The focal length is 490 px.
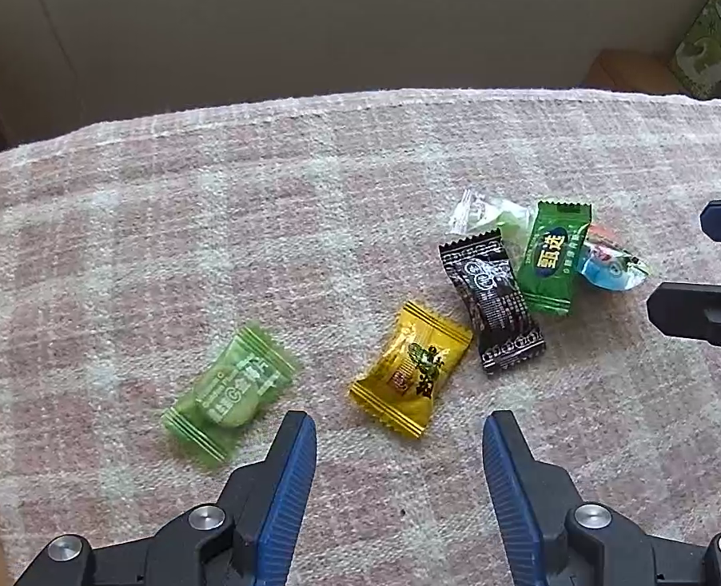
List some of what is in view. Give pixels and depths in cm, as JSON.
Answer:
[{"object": "light green candy", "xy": [230, 392], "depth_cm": 15.7}, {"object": "dark green packet", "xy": [552, 256], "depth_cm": 18.1}, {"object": "yellow packet", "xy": [412, 376], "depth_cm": 16.1}, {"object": "blue-and-red jelly cup", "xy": [610, 265], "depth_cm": 17.8}, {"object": "black packet", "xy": [491, 304], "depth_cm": 17.6}, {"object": "pink checked cloth", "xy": [610, 469], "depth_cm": 16.3}]

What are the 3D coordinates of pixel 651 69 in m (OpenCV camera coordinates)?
(0.524, -0.414, 0.715)

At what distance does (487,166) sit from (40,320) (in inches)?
8.10

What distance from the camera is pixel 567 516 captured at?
73 mm

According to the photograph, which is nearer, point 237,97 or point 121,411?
point 121,411

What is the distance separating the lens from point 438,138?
22.4 cm

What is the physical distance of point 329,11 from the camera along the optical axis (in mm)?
553

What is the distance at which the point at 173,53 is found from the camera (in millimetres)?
537

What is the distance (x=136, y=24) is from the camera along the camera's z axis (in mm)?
483

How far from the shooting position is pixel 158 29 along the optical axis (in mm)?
501

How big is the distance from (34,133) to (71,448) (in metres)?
0.643

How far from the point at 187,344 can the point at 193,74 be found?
0.535 metres

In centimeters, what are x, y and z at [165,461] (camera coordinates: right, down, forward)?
(-6.6, 5.6, 14.9)

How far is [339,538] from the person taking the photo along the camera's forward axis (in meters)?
0.145

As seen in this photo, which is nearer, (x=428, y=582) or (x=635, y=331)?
(x=428, y=582)

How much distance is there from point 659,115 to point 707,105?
0.071m

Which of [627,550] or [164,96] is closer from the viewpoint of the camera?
[627,550]

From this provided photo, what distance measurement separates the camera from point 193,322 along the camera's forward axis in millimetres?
172
